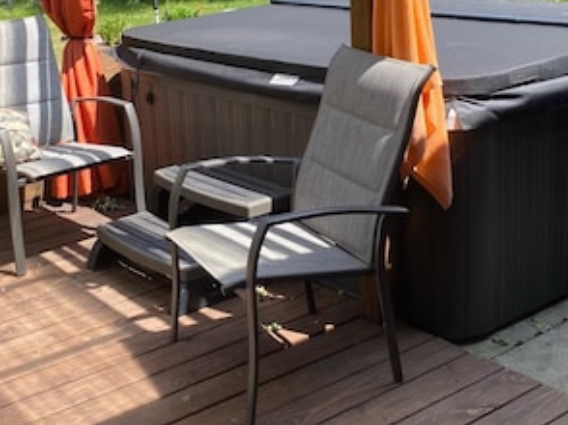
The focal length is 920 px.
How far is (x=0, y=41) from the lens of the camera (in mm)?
4202

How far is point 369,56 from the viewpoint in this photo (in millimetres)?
3064

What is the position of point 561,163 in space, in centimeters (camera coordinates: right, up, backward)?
(99, 18, -339)

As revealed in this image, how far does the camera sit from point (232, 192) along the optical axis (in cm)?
350

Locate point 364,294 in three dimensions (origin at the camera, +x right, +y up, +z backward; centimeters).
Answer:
(29, -29, -343)

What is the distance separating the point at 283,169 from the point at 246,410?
1.25m

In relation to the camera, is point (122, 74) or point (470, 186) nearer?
point (470, 186)

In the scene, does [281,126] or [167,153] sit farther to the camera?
[167,153]

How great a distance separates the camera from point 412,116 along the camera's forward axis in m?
2.80

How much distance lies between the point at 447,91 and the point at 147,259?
1241 mm

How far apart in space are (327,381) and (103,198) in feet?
7.12

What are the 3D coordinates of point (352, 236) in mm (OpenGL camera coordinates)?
(215, -74, -2975)

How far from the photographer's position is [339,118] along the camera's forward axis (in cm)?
312

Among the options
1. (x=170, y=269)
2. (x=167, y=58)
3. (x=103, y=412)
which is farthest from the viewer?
(x=167, y=58)

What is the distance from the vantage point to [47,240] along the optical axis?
166 inches

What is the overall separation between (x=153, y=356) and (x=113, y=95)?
2056mm

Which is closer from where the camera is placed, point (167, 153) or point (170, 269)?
point (170, 269)

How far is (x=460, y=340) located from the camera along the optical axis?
3.24 metres

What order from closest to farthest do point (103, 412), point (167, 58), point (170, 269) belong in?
point (103, 412), point (170, 269), point (167, 58)

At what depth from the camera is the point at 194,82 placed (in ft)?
13.2

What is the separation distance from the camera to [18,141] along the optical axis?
13.1ft

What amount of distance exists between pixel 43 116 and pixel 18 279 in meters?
0.87

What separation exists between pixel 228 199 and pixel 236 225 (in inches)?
8.6
